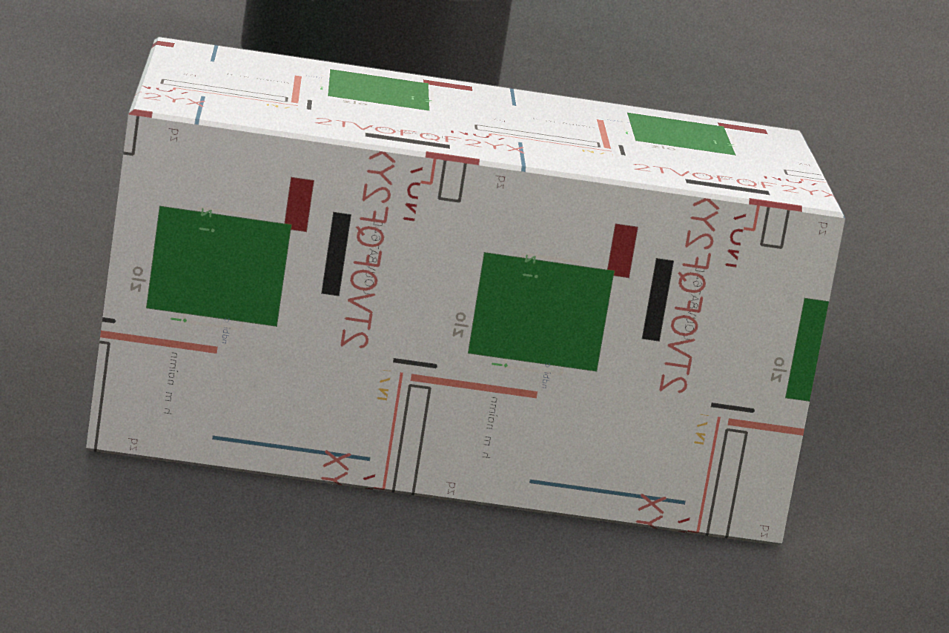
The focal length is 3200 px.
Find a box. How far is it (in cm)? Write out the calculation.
Location: (463, 292)
Edge pixels: (112, 242), (820, 343)
Span in pixels = √((820 − 112)² + (343 − 242)²) = 715 px
Actual span ≈ 12.7 cm
Distance from the camera = focal length × actual span / span in pixels = 3200 × 12.7 / 715 = 56.8 cm
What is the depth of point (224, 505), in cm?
56.1
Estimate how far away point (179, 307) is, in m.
0.57
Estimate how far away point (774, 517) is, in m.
0.58
